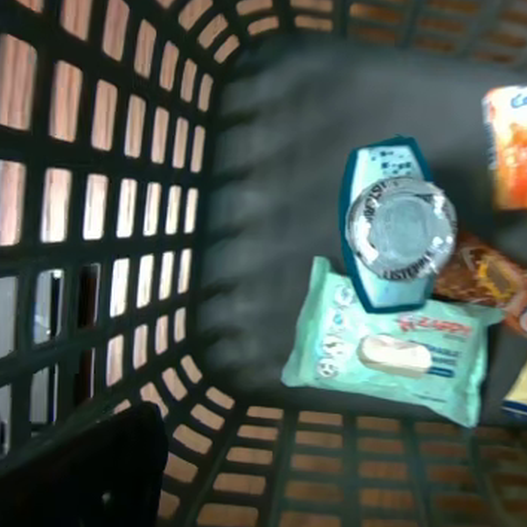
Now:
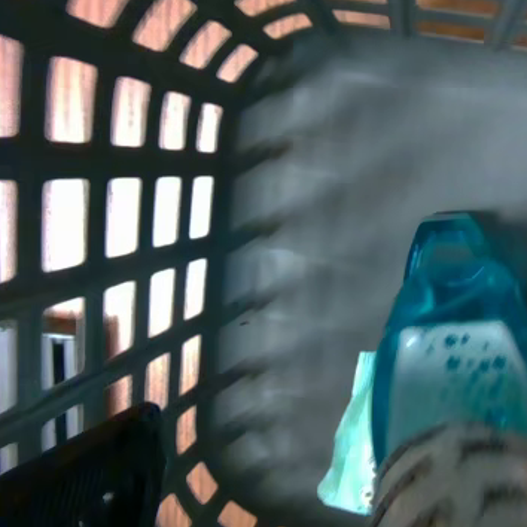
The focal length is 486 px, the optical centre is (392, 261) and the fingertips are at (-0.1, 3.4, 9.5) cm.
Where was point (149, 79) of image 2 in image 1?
[180, 47]
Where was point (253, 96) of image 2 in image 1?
[233, 75]
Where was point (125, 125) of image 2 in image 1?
[164, 74]
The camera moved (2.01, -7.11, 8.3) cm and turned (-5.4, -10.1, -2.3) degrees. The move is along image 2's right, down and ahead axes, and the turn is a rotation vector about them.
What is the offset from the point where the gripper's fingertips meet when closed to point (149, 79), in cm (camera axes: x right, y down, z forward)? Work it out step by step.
Match in image 1: (180, 47)
Lens distortion: small
Without the rotation = (180, 47) rotated by (5.4, 10.1, 2.3) degrees = (278, -2)
Disparity in x = 278 - 149 = 129 px
Pixels from centre = 278 - 392 = -114 px
Depth = (focal length * move right - pixels from centre * move ahead) / disparity = (486 * 2.01 - (-114) * 8.3) / 129 = (976.86 - (-946.2)) / 129 = 1923.06 / 129 = 14.9 cm
Right of the camera = (x - centre x) * depth / focal length = (149 - 392) * 14.9 / 486 = -7.5 cm
Down from the camera = (y - centre y) * depth / focal length = (79 - 261) * 14.9 / 486 = -5.6 cm
Offset = (right, down, depth) - fingertips = (-7.5, -5.6, 14.9) - (-0.1, 3.4, 9.5) = (-7.4, -9.0, 5.4) cm
Between the fingers? no
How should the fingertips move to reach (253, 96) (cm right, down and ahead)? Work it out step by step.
Match in image 1: (233, 75)
Lens distortion: small
Without the rotation = (233, 75) rotated by (5.4, 10.1, 2.3) degrees = (327, 24)
Disparity in x = 327 - 253 = 74 px
Pixels from centre = 327 - 392 = -65 px
Depth = (focal length * move right - pixels from centre * move ahead) / disparity = (486 * 2.01 - (-65) * 8.3) / 74 = (976.86 - (-539.5)) / 74 = 1516.36 / 74 = 20.5 cm
Right of the camera = (x - centre x) * depth / focal length = (253 - 392) * 20.5 / 486 = -5.9 cm
Down from the camera = (y - centre y) * depth / focal length = (96 - 261) * 20.5 / 486 = -7.0 cm
Offset = (right, down, depth) - fingertips = (-5.9, -7.0, 20.5) - (-0.1, 3.4, 9.5) = (-5.8, -10.4, 11.0) cm
Between the fingers? no
